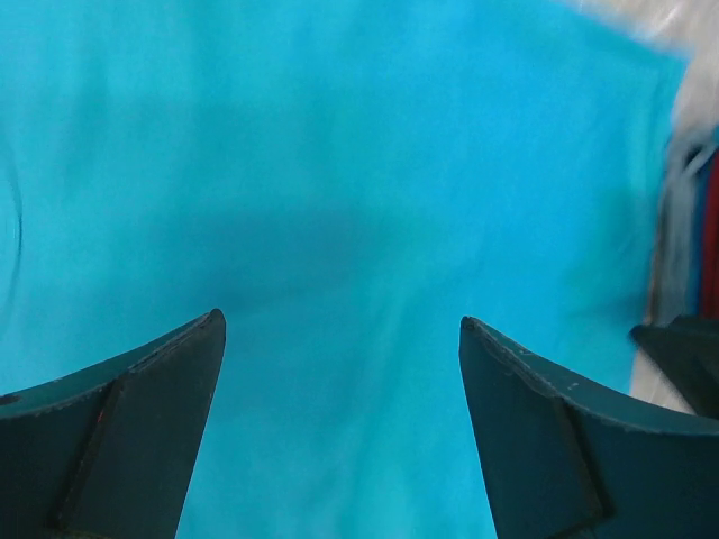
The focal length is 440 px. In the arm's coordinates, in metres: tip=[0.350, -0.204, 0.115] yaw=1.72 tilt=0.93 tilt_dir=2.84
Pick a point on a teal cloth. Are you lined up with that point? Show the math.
Teal cloth: at (353, 174)
Spot straight below the gripper: (250, 291)
Offset right in the image ≈ 0.061 m
Offset up in the image ≈ 0.067 m
Image right, in the arm's axes = (cos(yaw), sin(yaw)) = (cos(1.72), sin(1.72)) = (-0.149, 0.989)
Image up, in the arm's axes = (-sin(yaw), cos(yaw)) = (-0.989, -0.149)
Move = offset right × image right + offset up × image up = 0.061 × (-0.149, 0.989) + 0.067 × (-0.989, -0.149) = (-0.075, 0.050) m
Target = tip + move = (0.350, -0.204) + (-0.075, 0.050) = (0.275, -0.154) m
Length of the move = √((-0.075)² + 0.050²) = 0.090 m
Lined up (within 0.02 m)? 0.090 ≥ 0.02, so no
